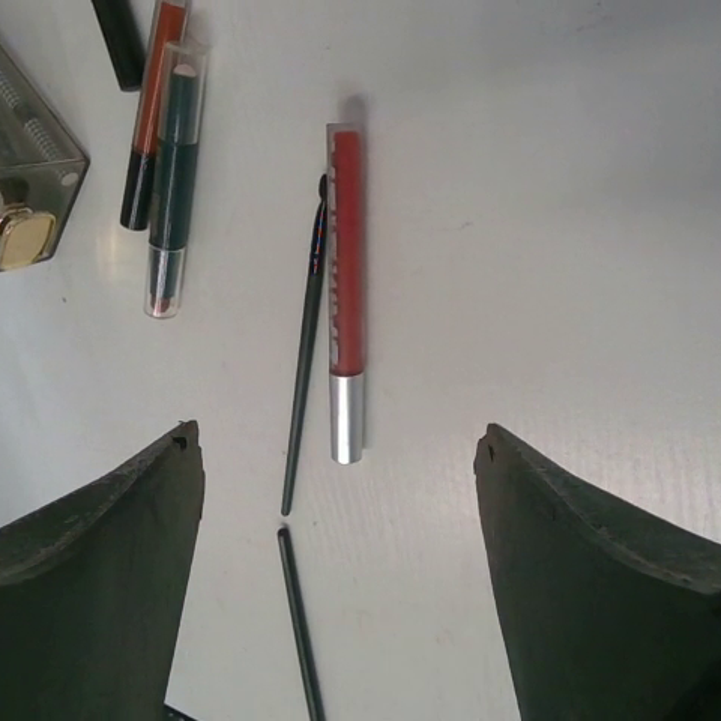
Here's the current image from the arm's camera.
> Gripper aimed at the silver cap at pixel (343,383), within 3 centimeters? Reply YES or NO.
NO
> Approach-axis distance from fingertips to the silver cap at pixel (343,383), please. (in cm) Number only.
7.3
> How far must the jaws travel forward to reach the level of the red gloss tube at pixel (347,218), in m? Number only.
0.104
